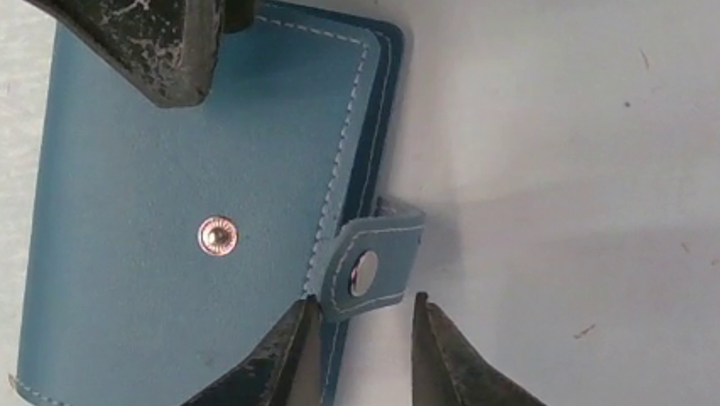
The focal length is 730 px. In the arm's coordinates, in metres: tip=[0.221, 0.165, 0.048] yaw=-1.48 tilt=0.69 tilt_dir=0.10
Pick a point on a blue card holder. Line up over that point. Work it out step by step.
Blue card holder: at (213, 215)
Going straight down, the gripper lands at: (363, 306)
Error right in the picture ≈ -0.034 m
Error up in the picture ≈ 0.017 m
Picture right, in the arm's axes = (cos(yaw), sin(yaw)) = (cos(-1.48), sin(-1.48)) = (0.091, -0.996)
Picture up, in the arm's axes = (-sin(yaw), cos(yaw)) = (0.996, 0.091)
Move = error right · picture right + error up · picture up = -0.034 · (0.091, -0.996) + 0.017 · (0.996, 0.091) = (0.014, 0.035) m
Target = tip + move = (0.221, 0.165) + (0.014, 0.035) = (0.235, 0.200) m
Distance to move = √(0.014² + 0.035²) = 0.038 m
Lined up already (within 0.02 m)? 0.038 ≥ 0.02, so no
